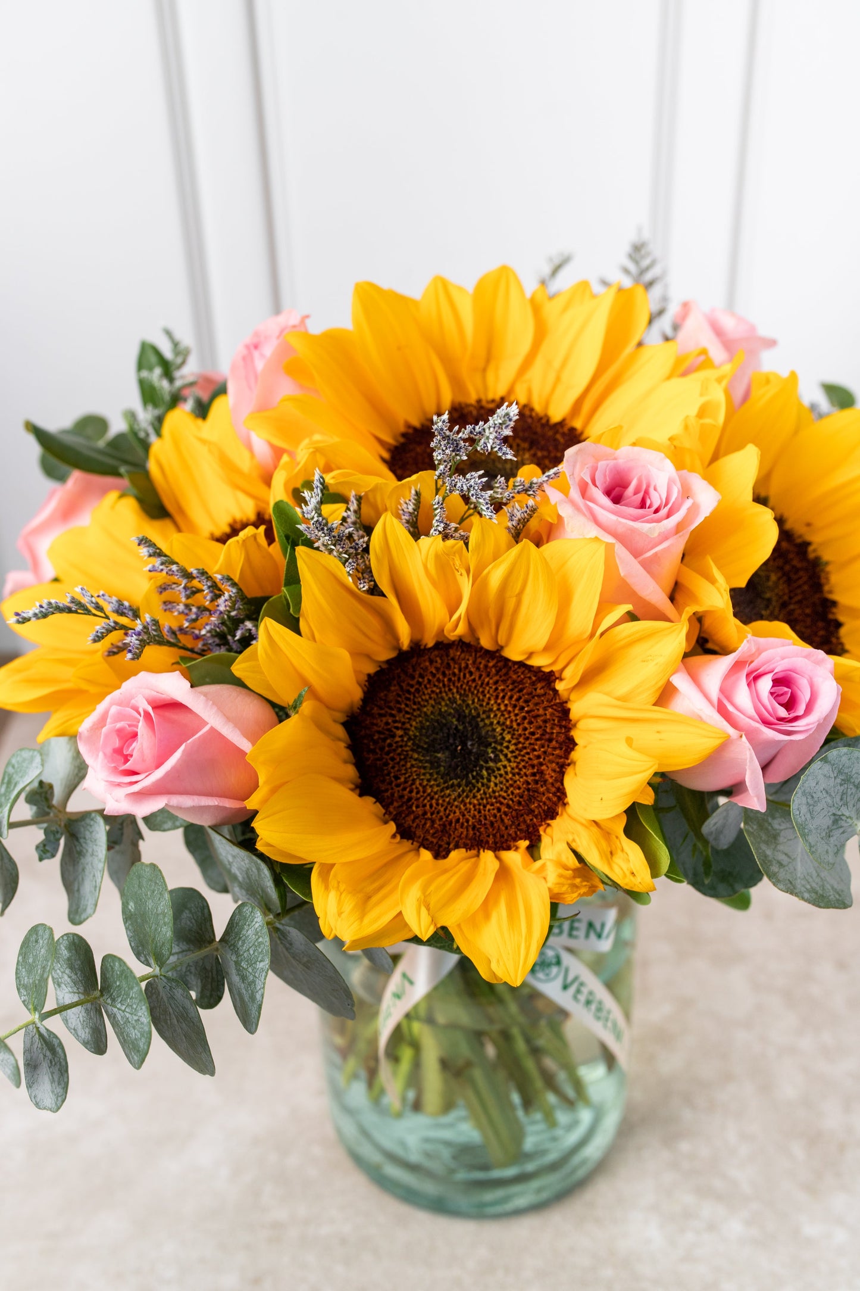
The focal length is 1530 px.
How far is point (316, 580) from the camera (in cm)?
43.5
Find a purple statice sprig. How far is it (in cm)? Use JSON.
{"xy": [339, 533], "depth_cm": 43.4}
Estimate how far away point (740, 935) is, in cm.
77.1
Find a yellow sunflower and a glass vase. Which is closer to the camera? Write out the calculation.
Yellow sunflower: at (463, 738), depth ≈ 46.9 cm
Glass vase: at (482, 1082), depth ≈ 59.1 cm
Comparison: 46.9 < 59.1
Closer to the camera: yellow sunflower
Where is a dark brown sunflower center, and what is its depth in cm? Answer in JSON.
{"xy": [463, 748], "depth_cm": 46.9}
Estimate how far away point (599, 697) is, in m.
0.43
